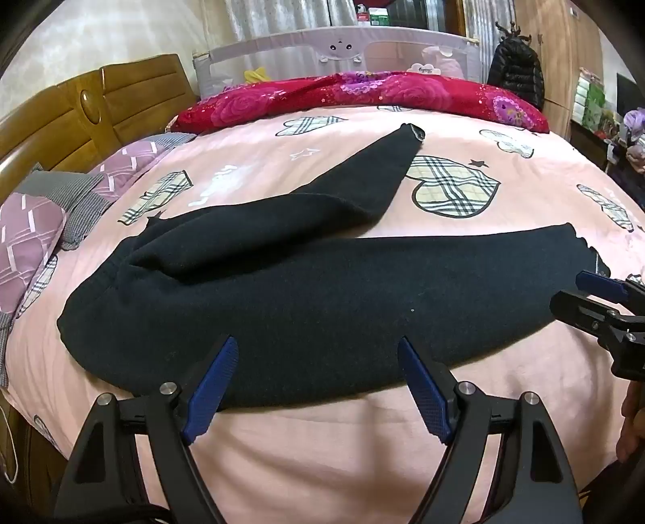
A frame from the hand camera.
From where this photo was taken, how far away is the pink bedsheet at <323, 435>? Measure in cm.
14.3 centimeters
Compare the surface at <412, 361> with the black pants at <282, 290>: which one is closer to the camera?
The surface at <412, 361>
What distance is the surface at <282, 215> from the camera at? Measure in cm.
23.9 centimeters
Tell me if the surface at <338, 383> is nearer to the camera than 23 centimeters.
Yes
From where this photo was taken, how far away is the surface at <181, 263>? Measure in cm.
22.2 centimeters
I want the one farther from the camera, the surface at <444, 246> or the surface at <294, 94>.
The surface at <294, 94>
